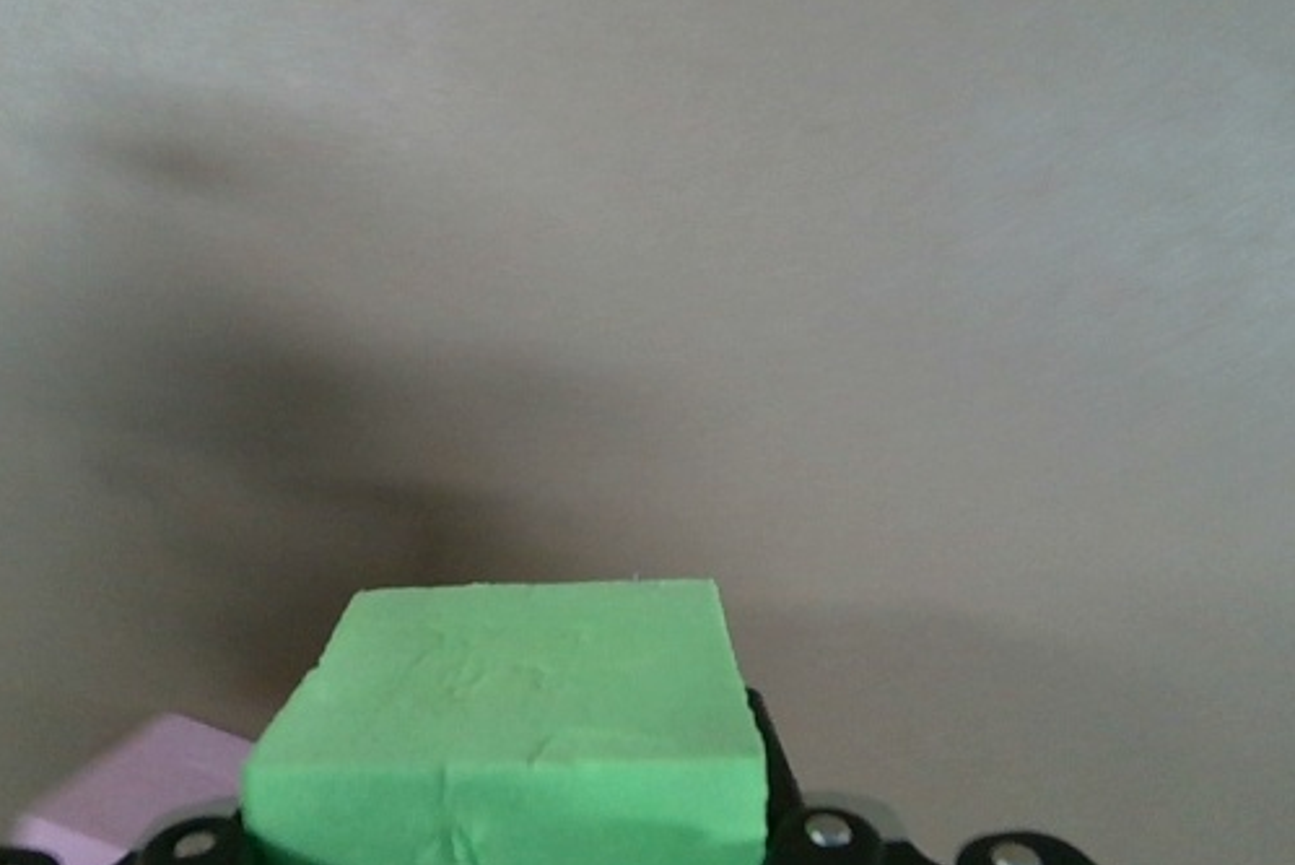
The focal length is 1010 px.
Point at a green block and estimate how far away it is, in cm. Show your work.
Position in the image: (509, 780)
Endpoints: (245, 781), (764, 781)
Size in pixels = 764 - 245 = 519 px
True size ≈ 5.7 cm
Depth = focal length · true size / size in pixels = 1010 · 5.7 / 519 = 11.1 cm
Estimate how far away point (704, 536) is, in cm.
27.7
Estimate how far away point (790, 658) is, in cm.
27.5
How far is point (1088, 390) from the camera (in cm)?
26.0
